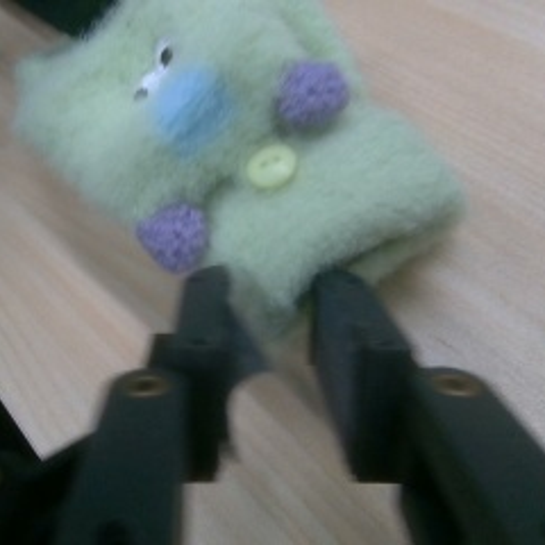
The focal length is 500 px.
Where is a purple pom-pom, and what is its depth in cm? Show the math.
Pixel: (314, 94)
Edges: (280, 95), (348, 95)
Size in pixels = 348 - 280 = 68 px
Actual size ≈ 1.3 cm
Depth = focal length · actual size / size in pixels = 500 · 1.3 / 68 = 9.6 cm
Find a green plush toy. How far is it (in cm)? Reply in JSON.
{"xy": [198, 114], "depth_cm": 10.8}
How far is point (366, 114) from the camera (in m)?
0.093
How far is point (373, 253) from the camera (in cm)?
9.2
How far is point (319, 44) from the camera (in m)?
0.112
